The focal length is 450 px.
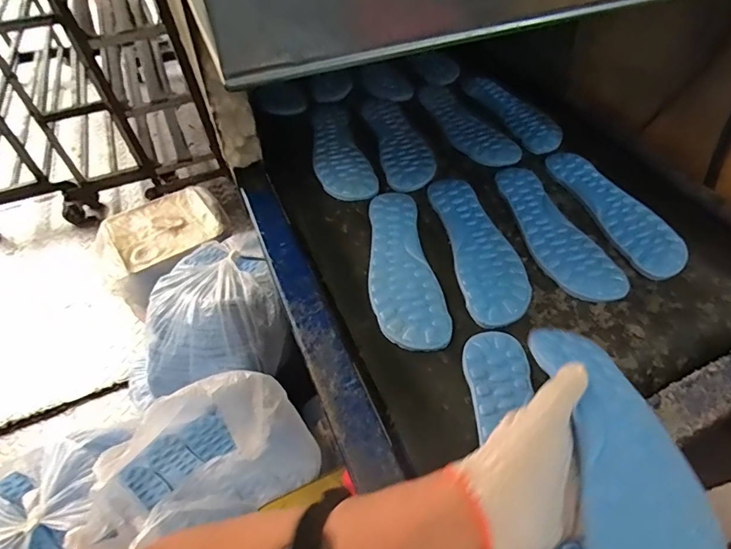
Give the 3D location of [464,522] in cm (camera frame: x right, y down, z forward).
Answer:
(5.7, 14.1, 25.5)

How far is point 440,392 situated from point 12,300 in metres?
1.565

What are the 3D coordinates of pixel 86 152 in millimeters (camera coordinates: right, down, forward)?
(-1085, -479, 1884)

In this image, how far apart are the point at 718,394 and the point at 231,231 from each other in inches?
41.31

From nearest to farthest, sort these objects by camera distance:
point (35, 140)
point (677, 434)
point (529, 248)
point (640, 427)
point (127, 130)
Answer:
1. point (640, 427)
2. point (677, 434)
3. point (529, 248)
4. point (127, 130)
5. point (35, 140)

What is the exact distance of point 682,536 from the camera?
25.7 cm

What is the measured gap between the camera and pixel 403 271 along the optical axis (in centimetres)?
54.4

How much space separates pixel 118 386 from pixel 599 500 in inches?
50.91

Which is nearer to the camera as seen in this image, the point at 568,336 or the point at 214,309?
the point at 568,336

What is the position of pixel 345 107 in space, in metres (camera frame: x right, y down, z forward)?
(-0.035, -0.306, 0.837)

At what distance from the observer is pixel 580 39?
0.758 metres

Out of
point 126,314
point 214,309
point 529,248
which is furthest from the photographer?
point 126,314

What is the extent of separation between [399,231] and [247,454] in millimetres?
471

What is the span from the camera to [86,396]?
1.254 meters

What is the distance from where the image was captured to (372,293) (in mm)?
523

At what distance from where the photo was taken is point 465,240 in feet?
1.867

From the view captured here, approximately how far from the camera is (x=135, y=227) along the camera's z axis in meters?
1.191

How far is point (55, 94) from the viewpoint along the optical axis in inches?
84.31

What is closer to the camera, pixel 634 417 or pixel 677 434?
pixel 634 417

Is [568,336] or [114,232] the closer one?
[568,336]

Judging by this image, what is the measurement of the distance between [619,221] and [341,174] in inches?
15.24

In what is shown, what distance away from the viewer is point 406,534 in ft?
0.874

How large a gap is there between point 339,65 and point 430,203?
1.181 ft
